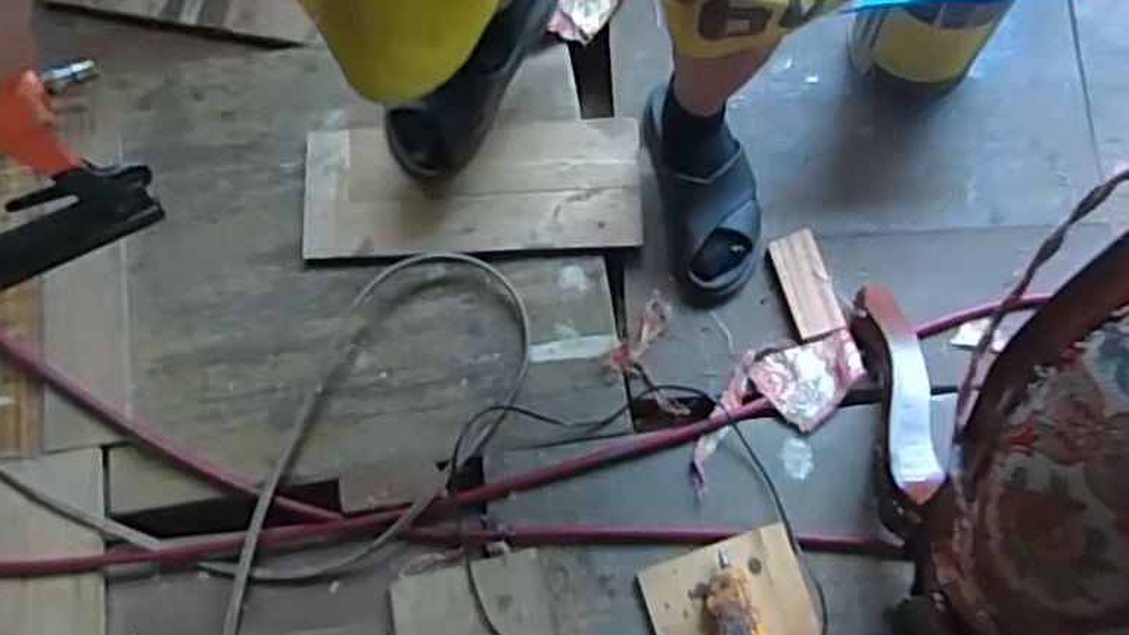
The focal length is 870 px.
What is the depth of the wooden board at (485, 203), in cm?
104.6
